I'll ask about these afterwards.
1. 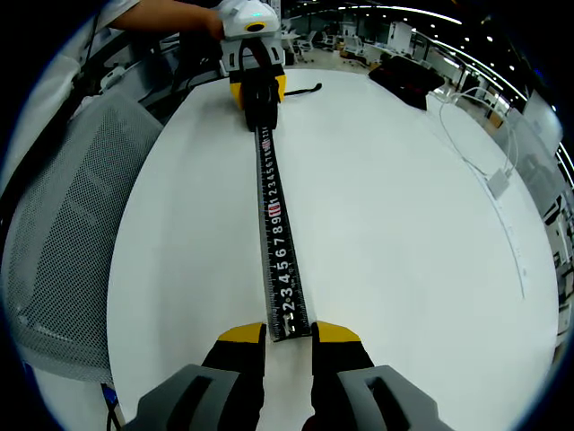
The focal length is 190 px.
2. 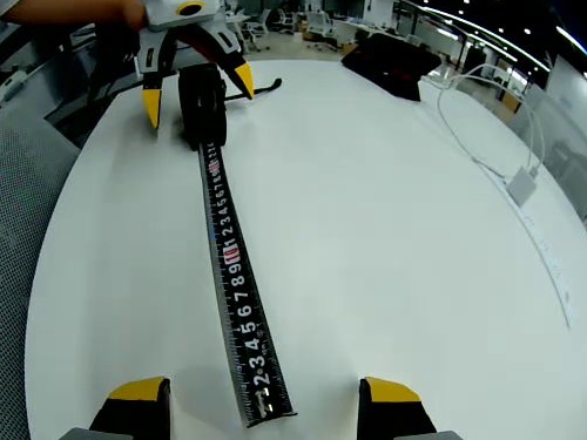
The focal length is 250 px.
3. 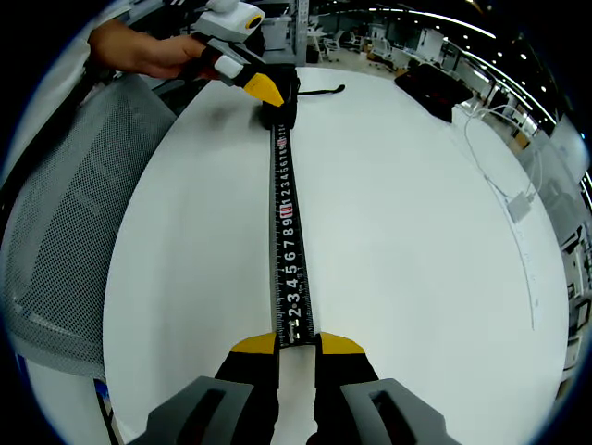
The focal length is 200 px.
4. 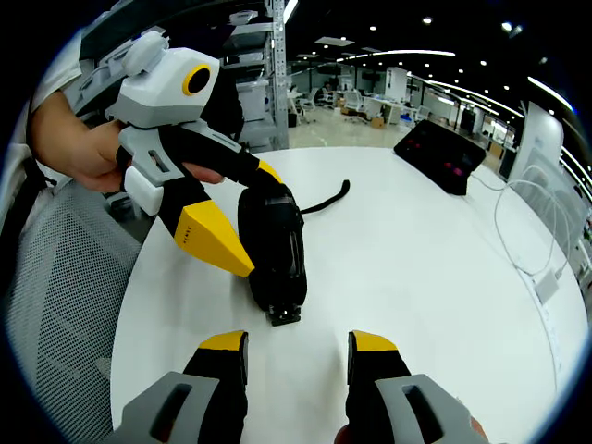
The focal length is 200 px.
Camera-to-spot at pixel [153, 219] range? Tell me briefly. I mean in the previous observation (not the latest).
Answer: That's 6.5 in.
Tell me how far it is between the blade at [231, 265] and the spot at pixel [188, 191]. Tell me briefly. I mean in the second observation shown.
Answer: Just about 3.7 in.
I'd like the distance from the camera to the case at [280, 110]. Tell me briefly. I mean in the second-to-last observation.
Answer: About 8.1 in.
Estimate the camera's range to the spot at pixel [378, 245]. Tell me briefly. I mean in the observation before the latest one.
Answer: The spot at pixel [378, 245] sits about 6.4 in away.
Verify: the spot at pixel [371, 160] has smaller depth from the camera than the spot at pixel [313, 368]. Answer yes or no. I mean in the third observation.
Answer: No
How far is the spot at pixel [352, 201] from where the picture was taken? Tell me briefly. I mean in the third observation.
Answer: It's roughly 7.2 in from the lens.
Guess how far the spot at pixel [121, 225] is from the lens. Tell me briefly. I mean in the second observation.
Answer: I'd say 7.0 in.
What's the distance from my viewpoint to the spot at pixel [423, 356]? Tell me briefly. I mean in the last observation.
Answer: The camera is 4.7 in from the spot at pixel [423, 356].
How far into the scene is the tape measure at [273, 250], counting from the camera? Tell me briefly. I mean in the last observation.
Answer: Roughly 5.0 in from the viewpoint.
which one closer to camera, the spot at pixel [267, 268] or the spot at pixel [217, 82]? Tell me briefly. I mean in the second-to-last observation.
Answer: It looks like the spot at pixel [267, 268] is nearer.
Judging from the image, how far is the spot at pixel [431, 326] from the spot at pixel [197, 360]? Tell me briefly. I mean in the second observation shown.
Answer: It's about 6.3 in.
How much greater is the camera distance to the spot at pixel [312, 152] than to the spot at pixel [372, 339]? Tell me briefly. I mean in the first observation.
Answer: 3.7 in, approximately.
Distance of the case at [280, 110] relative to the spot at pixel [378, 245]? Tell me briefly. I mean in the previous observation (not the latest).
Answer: 7.6 in or so.
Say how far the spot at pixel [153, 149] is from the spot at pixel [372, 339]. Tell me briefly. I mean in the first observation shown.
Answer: Around 15.1 in.
